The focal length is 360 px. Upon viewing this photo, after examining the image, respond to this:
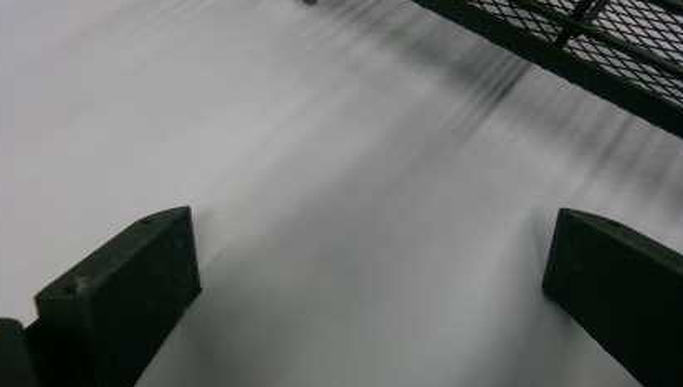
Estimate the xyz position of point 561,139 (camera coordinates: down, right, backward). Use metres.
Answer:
(-0.019, 0.078, -0.127)

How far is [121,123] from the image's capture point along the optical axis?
5.17 inches

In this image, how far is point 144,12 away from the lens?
0.514 feet

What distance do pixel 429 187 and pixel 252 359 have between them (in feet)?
0.243

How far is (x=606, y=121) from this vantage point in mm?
131

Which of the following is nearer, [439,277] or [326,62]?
[439,277]

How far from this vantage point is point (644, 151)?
124 mm

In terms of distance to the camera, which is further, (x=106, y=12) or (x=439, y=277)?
(x=106, y=12)

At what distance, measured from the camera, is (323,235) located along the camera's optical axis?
11.1 centimetres

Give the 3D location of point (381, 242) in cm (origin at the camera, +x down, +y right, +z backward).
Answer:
(1.5, 1.2, -11.0)

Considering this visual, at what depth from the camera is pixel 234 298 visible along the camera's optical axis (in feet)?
0.337

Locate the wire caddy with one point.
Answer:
(599,37)

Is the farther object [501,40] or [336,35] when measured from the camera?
[336,35]

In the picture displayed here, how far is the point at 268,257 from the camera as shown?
0.357 ft

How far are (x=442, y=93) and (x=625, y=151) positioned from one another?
6.6 cm

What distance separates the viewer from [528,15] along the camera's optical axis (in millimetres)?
103

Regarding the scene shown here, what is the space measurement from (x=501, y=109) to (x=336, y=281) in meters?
0.088

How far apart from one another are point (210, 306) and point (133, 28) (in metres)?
0.129
